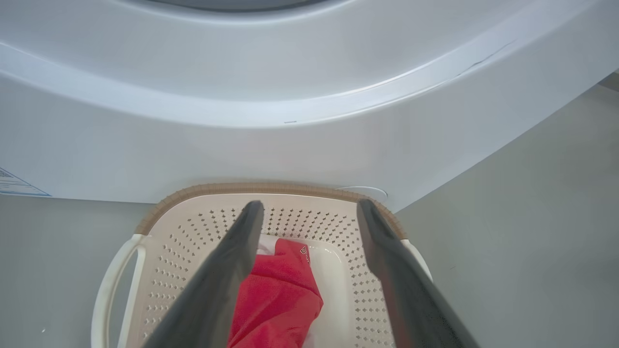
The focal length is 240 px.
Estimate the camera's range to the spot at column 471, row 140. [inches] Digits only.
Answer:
9.0
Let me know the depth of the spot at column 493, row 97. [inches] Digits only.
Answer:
6.9
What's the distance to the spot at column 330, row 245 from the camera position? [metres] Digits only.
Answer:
0.349
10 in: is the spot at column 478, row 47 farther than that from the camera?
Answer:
no
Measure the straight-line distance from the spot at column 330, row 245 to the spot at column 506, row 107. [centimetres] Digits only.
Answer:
26.5
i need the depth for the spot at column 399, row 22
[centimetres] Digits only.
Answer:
14.1
